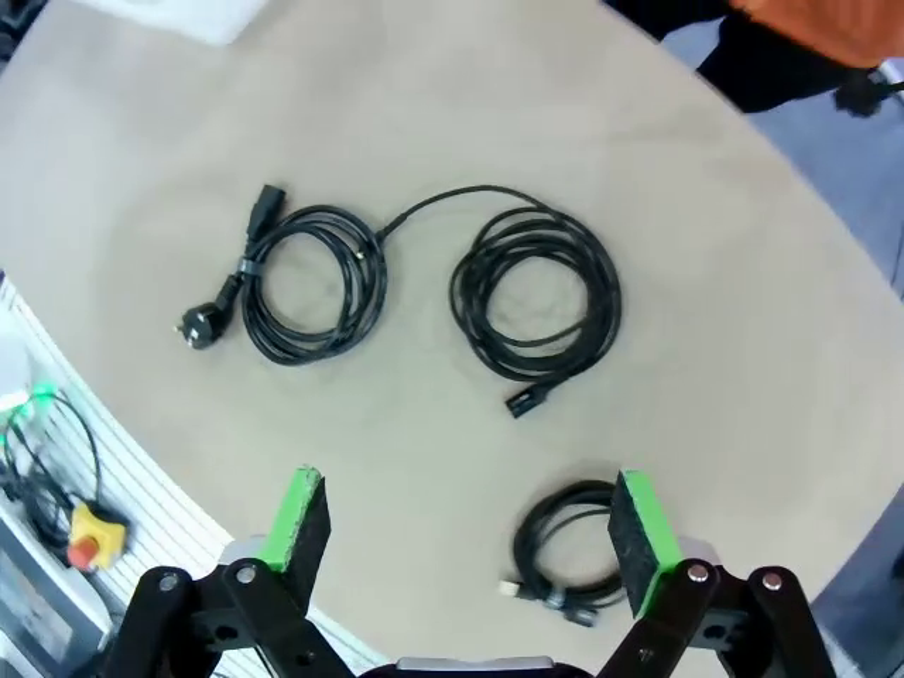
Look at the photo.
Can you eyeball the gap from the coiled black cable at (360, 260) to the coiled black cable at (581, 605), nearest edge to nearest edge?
About 7.6in
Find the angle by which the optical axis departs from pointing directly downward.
About 6 degrees
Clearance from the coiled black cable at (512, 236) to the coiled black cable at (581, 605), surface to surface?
About 2.8in
